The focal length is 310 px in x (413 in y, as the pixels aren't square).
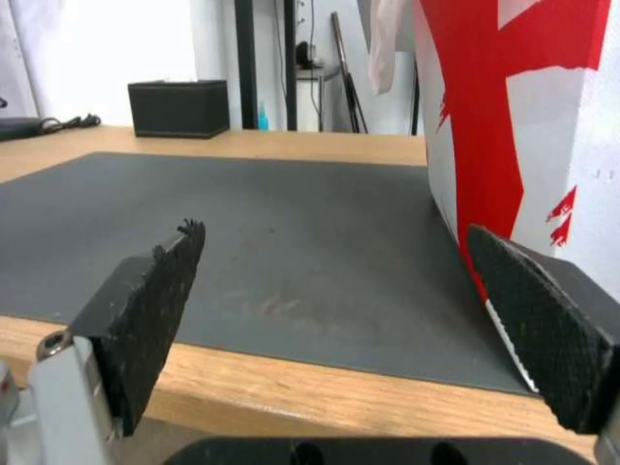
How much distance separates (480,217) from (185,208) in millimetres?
341

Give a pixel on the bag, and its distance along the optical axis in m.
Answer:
(516, 109), 0.175 m

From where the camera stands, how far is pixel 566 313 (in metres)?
0.08

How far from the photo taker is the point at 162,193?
1.490ft

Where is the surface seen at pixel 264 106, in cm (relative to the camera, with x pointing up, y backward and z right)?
(34.2, -116.9, -16.9)

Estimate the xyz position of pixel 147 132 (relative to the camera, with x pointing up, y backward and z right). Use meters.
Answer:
(0.177, -0.769, -0.398)

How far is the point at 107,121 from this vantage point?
925 mm

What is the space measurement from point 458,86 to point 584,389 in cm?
17.4

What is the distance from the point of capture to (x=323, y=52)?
9.181 feet

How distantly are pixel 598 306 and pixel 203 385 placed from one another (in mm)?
195

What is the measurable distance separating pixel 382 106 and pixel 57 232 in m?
2.80

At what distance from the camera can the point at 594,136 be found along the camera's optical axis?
0.503 ft

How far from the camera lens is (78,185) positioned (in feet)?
1.59

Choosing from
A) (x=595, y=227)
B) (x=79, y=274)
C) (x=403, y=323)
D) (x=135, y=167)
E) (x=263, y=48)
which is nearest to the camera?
(x=595, y=227)

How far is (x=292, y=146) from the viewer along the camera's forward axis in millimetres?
668

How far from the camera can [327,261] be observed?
0.30 meters

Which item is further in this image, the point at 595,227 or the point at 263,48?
the point at 263,48

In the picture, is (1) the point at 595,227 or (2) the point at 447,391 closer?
(1) the point at 595,227
